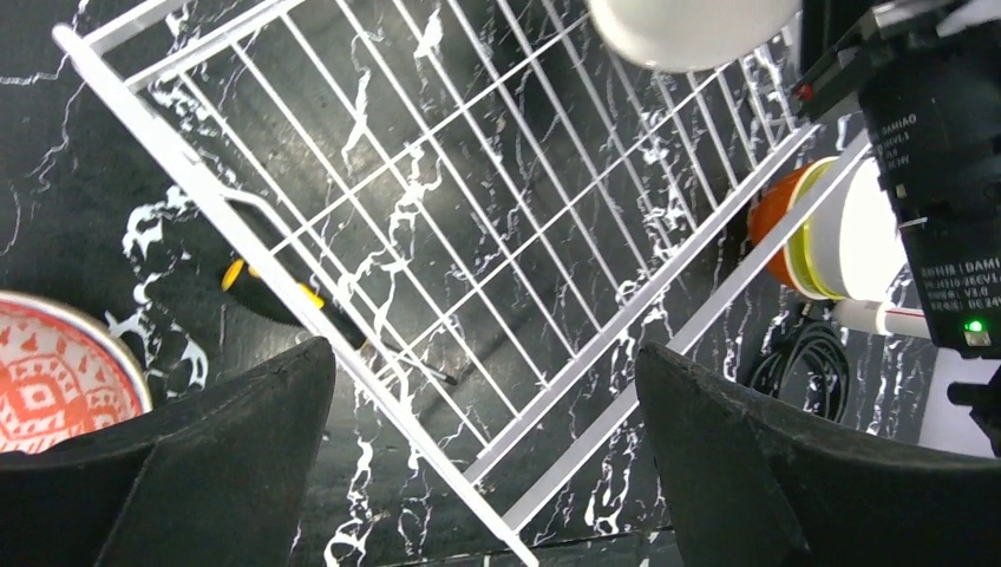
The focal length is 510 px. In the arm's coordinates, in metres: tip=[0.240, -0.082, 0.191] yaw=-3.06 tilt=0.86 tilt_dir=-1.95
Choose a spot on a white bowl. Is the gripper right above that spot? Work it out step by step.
White bowl: at (675, 36)
Where the gripper would land: (352, 283)
Offset right in the picture: about 0.158 m
Offset up in the picture: about 0.138 m
Picture right, in the arm's axes = (cos(yaw), sin(yaw)) = (cos(-3.06), sin(-3.06)) = (-0.997, -0.082)
Picture up, in the arm's axes = (-sin(yaw), cos(yaw)) = (0.082, -0.997)
Move = offset right * picture right + offset up * picture up = 0.158 * (-0.997, -0.082) + 0.138 * (0.082, -0.997) = (-0.146, -0.151) m
New position = tip + move = (0.240, -0.082) + (-0.146, -0.151) = (0.094, -0.233) m
Length of the move = sqrt((-0.146)^2 + (-0.151)^2) = 0.210 m
Lined up (within 0.02 m)? 0.210 >= 0.02, so no
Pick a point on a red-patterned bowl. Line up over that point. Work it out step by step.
Red-patterned bowl: at (74, 390)
Where the gripper would land: (352, 283)
Offset right in the picture: about -0.130 m
Offset up in the picture: about -0.036 m
Picture right, in the arm's axes = (cos(yaw), sin(yaw)) = (cos(-3.06), sin(-3.06)) = (-0.997, -0.082)
Picture up, in the arm's axes = (-sin(yaw), cos(yaw)) = (0.082, -0.997)
Move = offset right * picture right + offset up * picture up = -0.130 * (-0.997, -0.082) + (-0.036) * (0.082, -0.997) = (0.127, 0.047) m
New position = tip + move = (0.240, -0.082) + (0.127, 0.047) = (0.367, -0.035) m
Length of the move = sqrt(0.127^2 + 0.047^2) = 0.135 m
Lined up to begin with (within 0.02 m)? 0.135 >= 0.02, so no
